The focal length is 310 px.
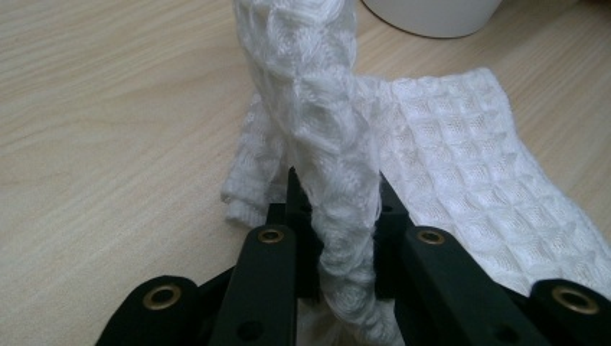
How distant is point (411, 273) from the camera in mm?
67

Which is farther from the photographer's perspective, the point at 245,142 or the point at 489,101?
the point at 489,101

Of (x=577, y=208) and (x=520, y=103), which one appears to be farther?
(x=520, y=103)

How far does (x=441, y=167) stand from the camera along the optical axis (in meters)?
0.109

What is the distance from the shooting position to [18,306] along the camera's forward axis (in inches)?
3.66

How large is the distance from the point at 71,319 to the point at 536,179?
17.1 centimetres

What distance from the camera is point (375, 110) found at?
12.0 centimetres

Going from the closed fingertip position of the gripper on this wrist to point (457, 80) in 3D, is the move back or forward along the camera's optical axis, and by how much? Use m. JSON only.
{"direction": "forward", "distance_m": 0.026}

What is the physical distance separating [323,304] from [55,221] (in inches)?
3.73

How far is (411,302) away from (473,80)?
11.2cm

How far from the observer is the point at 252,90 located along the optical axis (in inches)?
5.53

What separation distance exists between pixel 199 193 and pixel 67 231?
1.75 inches

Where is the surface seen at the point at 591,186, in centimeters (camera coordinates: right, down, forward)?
(12.0, 0.6, 12.9)

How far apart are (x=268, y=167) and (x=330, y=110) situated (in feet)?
0.117

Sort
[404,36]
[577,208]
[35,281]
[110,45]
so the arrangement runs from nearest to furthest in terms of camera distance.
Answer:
[35,281], [577,208], [110,45], [404,36]

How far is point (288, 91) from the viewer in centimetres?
7.1

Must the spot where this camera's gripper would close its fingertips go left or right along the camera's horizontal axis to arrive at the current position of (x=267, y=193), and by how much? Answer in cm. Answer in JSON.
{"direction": "left", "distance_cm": 2.2}

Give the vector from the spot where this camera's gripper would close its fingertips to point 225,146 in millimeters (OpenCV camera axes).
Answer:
(-42, -17, 11)

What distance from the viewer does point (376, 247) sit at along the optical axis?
7.8 centimetres

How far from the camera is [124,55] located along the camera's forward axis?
0.475 feet

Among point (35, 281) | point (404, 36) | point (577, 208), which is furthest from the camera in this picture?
point (404, 36)

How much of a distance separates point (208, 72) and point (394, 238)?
0.370 feet

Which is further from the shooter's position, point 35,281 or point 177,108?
point 177,108

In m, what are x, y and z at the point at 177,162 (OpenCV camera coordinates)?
(-0.049, -0.004, 0.120)

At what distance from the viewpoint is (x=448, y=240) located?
7.1 cm

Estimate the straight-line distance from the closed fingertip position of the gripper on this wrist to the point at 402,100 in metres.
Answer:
0.049

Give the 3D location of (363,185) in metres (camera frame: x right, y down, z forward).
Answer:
(0.014, 0.003, 0.074)
